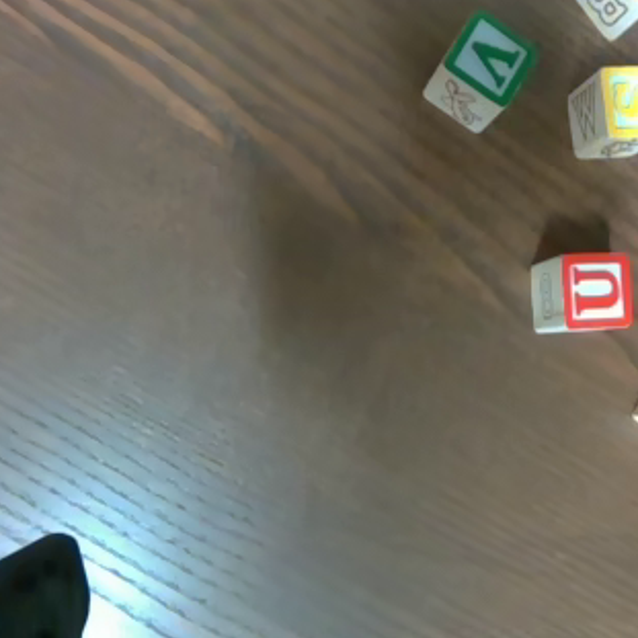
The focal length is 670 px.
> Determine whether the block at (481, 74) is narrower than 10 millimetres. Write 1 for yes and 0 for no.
0
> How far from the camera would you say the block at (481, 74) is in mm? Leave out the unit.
261
